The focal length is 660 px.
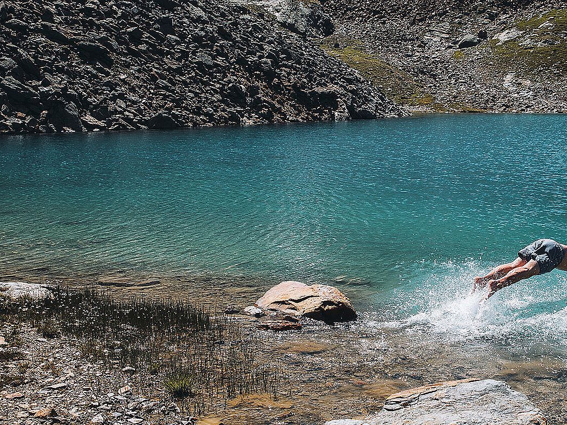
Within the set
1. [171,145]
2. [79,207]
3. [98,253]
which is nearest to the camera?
[98,253]

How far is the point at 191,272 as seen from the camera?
82.9ft

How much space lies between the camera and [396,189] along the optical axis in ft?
147

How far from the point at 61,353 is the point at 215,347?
141 inches

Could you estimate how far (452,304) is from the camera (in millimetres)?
20877

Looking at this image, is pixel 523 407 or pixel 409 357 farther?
pixel 409 357

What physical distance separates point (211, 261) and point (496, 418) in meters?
17.1

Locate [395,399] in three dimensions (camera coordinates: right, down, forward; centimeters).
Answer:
(221, 369, 1285)

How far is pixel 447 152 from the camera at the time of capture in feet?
221

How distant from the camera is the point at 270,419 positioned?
41.7 ft

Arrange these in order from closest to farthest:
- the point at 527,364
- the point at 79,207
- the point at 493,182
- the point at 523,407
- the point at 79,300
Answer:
the point at 523,407, the point at 527,364, the point at 79,300, the point at 79,207, the point at 493,182

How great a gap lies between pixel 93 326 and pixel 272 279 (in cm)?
779

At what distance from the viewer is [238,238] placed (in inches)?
1219

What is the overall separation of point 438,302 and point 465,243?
8.71 metres

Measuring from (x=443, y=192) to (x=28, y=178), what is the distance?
30.8 metres

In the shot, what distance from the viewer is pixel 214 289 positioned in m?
23.0

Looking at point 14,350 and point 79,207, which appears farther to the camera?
point 79,207

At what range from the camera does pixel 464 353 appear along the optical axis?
16.6 meters

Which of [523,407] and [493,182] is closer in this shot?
[523,407]

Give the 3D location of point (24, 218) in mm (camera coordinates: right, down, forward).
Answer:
(-13559, 292, 36286)

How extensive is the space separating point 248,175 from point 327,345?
120 feet

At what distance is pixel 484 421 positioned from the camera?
11211 mm

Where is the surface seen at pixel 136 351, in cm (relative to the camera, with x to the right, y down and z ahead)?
(-350, 334, 1630)
